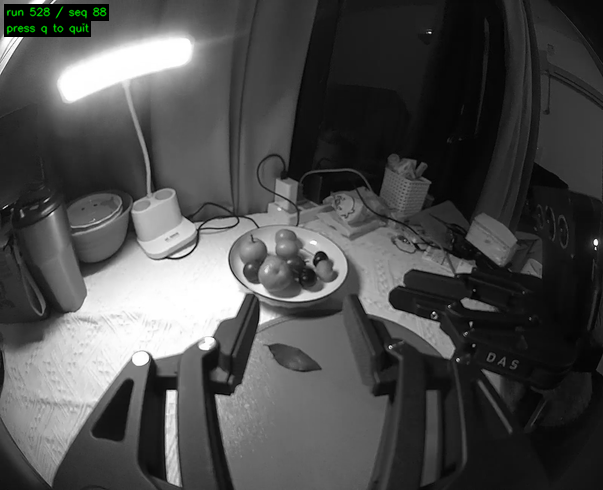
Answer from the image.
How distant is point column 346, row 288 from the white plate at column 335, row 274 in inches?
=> 1.0
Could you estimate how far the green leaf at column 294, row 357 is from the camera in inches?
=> 9.1
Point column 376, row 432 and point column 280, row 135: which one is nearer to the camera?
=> point column 376, row 432
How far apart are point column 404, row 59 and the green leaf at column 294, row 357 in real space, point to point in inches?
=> 34.0
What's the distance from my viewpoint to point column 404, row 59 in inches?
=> 20.5
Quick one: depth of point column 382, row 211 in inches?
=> 19.4
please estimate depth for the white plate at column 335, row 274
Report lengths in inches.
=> 13.6
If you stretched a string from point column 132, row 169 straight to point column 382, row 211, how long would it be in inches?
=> 19.9
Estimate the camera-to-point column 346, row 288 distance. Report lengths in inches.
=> 13.4
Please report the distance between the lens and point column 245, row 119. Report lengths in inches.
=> 14.0
